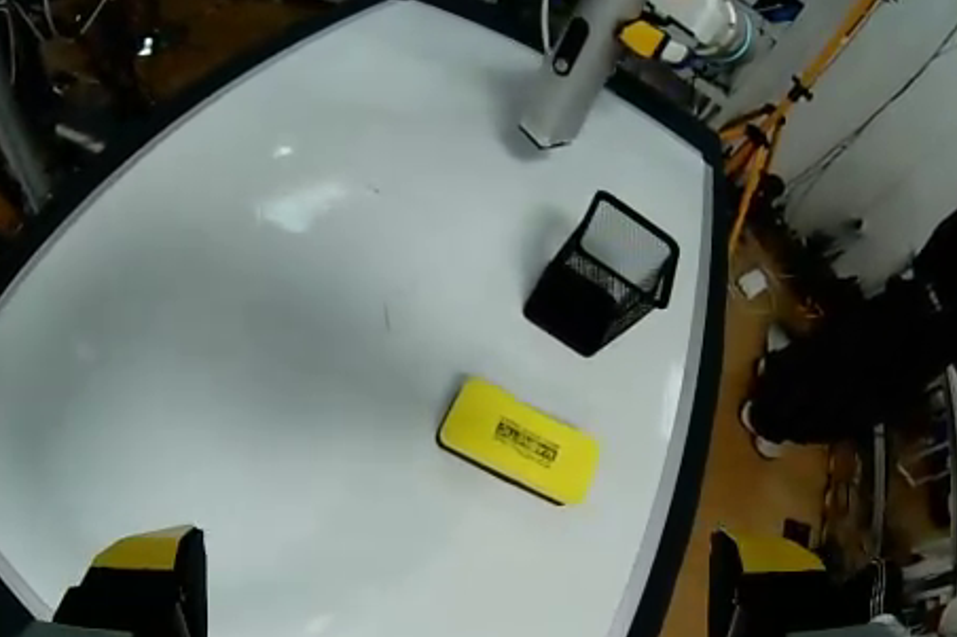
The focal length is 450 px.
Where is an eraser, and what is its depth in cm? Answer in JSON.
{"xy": [521, 439], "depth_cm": 29.3}
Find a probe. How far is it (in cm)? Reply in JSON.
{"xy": [564, 81], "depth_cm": 32.2}
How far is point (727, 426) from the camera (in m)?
1.390
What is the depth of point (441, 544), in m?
0.272
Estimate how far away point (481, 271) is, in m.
0.371
